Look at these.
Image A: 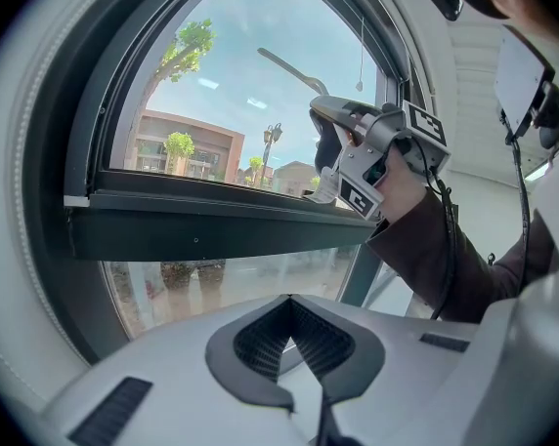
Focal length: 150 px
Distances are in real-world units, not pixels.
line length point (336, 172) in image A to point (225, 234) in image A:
6.8 inches
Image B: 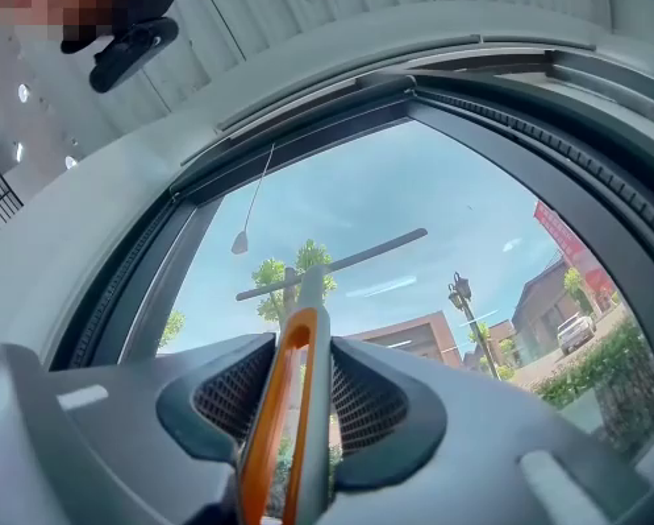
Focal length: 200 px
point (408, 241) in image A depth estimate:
5.2 inches
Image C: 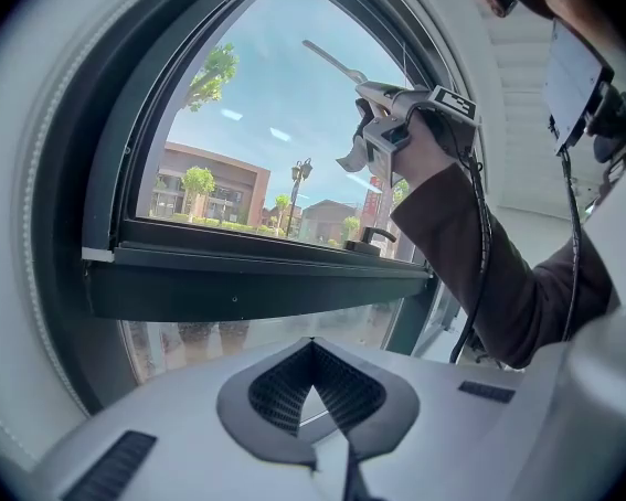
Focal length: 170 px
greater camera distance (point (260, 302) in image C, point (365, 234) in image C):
Point (365, 234) in image C
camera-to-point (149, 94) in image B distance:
32.8 inches
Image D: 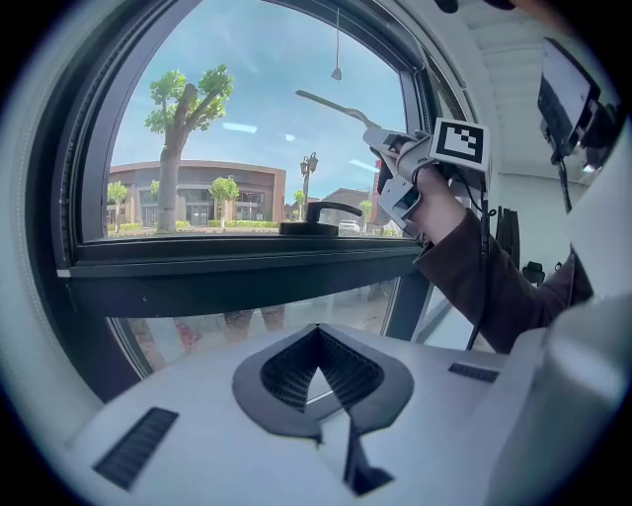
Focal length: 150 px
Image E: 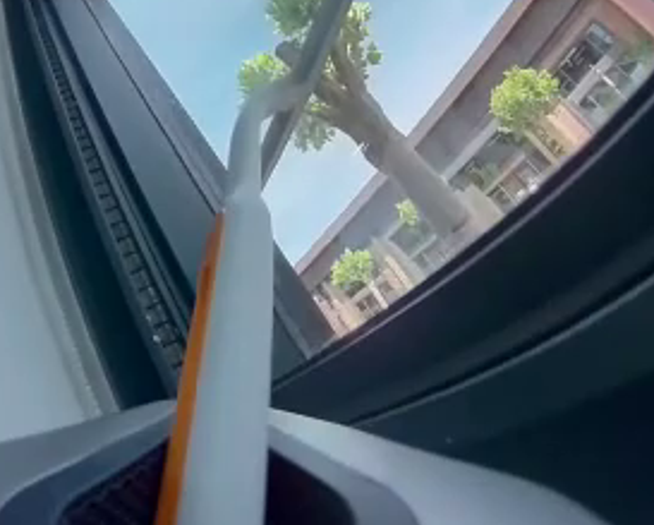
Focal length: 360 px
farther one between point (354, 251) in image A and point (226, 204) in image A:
Point (354, 251) in image A
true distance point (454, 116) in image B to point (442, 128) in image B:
2.4 inches
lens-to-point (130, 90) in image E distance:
12.7 inches
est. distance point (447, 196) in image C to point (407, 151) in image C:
2.8 inches
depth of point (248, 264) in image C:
7.0 inches
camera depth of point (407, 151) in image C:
6.6 inches
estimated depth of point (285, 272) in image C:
8.2 inches
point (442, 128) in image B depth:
14.1 inches
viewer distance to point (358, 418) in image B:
3.2 inches
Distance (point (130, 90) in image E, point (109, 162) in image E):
4.6 inches
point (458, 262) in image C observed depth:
5.8 inches
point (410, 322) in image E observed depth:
5.1 inches
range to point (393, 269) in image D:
15.0 inches
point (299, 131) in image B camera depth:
17.9 inches
